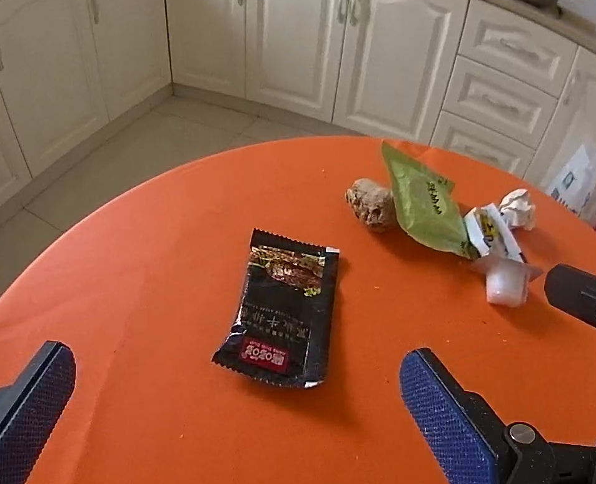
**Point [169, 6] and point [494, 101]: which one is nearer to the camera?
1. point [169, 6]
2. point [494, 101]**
2

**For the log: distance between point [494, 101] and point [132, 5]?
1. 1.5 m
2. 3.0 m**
1

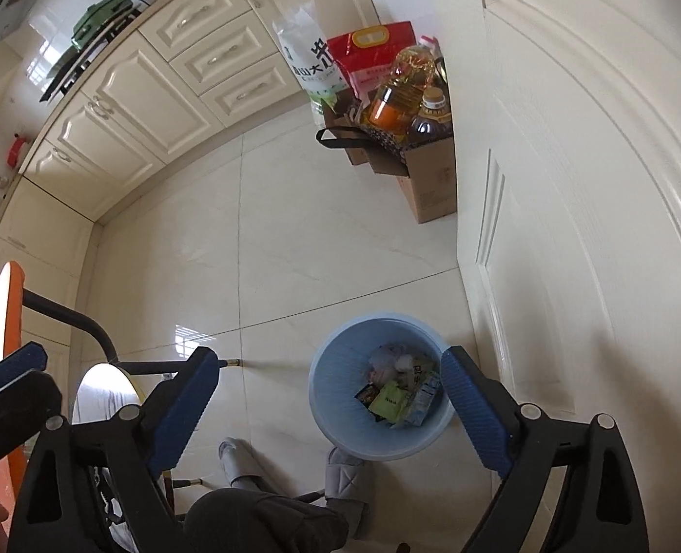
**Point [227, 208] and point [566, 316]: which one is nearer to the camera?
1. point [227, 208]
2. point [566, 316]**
2

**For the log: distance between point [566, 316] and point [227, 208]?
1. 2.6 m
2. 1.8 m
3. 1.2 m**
3

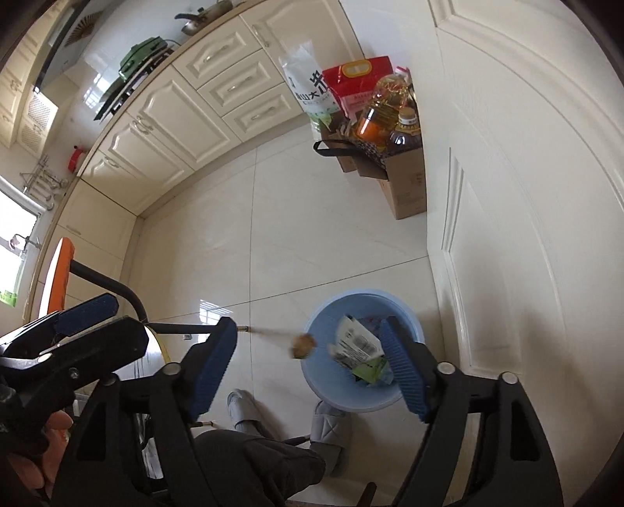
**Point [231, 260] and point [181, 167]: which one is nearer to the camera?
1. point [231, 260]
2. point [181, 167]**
1

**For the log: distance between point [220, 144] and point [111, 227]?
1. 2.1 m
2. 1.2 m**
2

